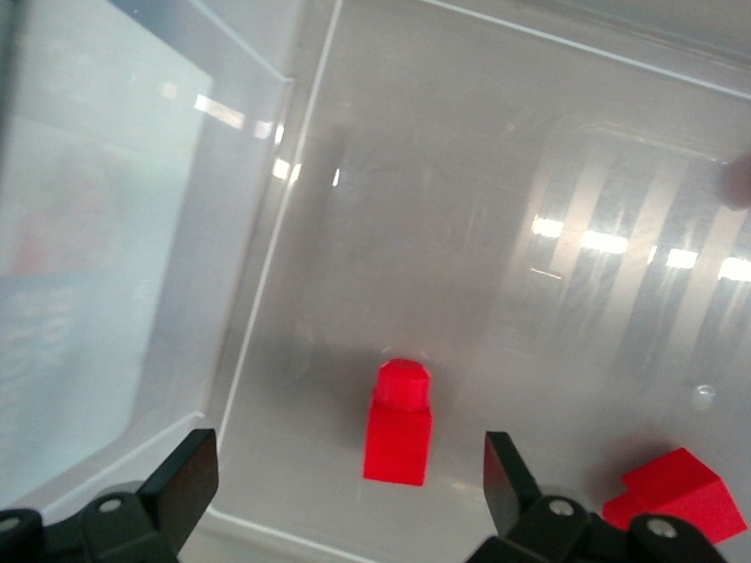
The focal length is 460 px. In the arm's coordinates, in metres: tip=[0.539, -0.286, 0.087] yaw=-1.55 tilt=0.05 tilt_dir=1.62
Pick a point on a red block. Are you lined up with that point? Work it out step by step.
Red block: at (400, 419)
Where the gripper would land: (368, 383)
Error right in the picture ≈ 0.018 m
Error up in the picture ≈ -0.007 m
Picture right, in the arm's axes = (cos(yaw), sin(yaw)) = (cos(-1.55), sin(-1.55)) = (0.021, -1.000)
Picture up, in the arm's axes = (-sin(yaw), cos(yaw)) = (1.000, 0.021)
Move = error right * picture right + error up * picture up = 0.018 * (0.021, -1.000) + (-0.007) * (1.000, 0.021) = (-0.007, -0.018) m
New position = tip + move = (0.539, -0.286) + (-0.007, -0.018) = (0.532, -0.304) m
Length of the move = sqrt((-0.007)^2 + (-0.018)^2) = 0.019 m
Lined up (within 0.02 m)? 0.019 < 0.02, so yes
